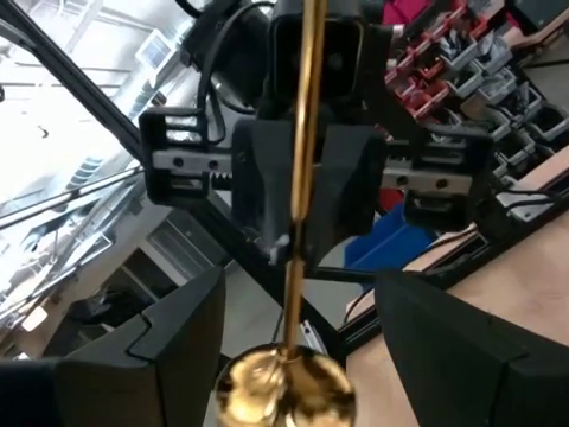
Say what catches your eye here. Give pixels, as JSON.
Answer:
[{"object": "stem", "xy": [295, 203]}]

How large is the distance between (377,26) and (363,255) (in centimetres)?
233.2

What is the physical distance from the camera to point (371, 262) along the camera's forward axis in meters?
2.262

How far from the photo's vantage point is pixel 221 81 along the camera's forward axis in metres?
0.267

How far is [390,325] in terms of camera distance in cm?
9.5

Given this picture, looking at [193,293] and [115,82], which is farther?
[115,82]

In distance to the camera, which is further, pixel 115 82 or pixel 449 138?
pixel 115 82

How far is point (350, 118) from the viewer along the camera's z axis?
216 millimetres

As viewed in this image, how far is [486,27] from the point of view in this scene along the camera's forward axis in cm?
198.9

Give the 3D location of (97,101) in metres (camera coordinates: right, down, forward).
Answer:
(-0.332, -0.199, 0.660)

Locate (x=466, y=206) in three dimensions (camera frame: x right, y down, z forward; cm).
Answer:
(9.8, -0.3, 21.2)

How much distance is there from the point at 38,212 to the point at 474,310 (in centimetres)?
455.6

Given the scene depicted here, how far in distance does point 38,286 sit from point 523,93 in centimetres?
511.5

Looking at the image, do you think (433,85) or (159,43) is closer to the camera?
(433,85)

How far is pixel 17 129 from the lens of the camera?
3.161 meters

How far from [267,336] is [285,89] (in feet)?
11.699

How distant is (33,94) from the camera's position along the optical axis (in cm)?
308.5

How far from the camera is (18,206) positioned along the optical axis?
3.719 m
